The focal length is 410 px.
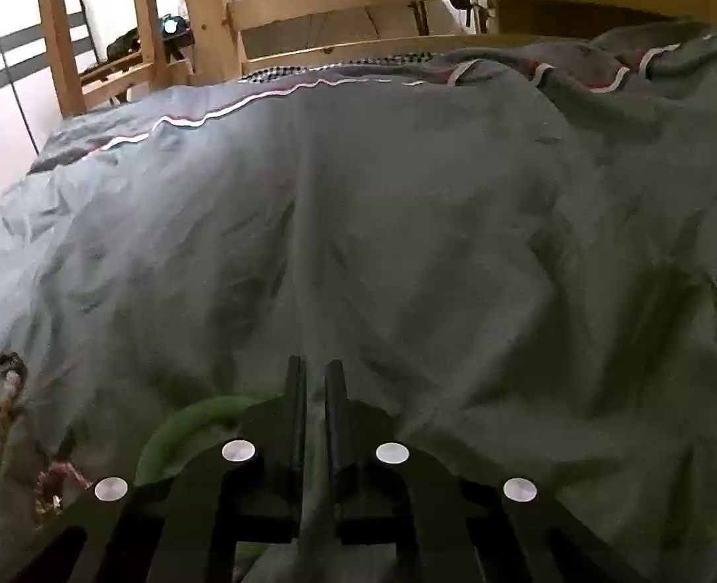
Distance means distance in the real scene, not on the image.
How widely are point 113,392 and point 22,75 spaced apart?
251.4 cm

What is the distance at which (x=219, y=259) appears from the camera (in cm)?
23.8

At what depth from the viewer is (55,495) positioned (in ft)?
0.432

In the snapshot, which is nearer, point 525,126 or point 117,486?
point 117,486

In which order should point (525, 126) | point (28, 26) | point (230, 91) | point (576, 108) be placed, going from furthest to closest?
1. point (28, 26)
2. point (230, 91)
3. point (576, 108)
4. point (525, 126)

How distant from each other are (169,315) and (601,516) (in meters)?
0.214

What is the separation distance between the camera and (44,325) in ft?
0.633

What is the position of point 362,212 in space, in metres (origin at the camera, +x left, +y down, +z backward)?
(-0.003, -0.047, -0.244)

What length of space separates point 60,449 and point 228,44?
845mm

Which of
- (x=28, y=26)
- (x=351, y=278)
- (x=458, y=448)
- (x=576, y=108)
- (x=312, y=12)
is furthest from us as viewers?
(x=28, y=26)

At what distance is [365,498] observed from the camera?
0.224 feet

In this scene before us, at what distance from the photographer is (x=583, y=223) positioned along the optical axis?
182mm

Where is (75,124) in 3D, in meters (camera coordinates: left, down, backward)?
(0.491, -0.293, -0.550)

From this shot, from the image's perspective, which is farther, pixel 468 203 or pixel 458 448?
pixel 468 203

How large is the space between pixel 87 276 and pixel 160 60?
0.790 meters

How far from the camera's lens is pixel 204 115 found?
18.58 inches

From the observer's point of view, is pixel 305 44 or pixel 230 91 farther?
pixel 305 44

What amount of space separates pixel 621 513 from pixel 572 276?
0.105m

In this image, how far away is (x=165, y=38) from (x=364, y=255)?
180.2cm

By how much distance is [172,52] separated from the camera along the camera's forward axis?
1.551 m

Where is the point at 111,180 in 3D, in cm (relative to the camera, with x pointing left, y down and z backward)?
(25.1, -11.3, -35.3)

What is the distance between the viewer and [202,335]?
0.647 feet

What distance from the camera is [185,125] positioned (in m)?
0.462
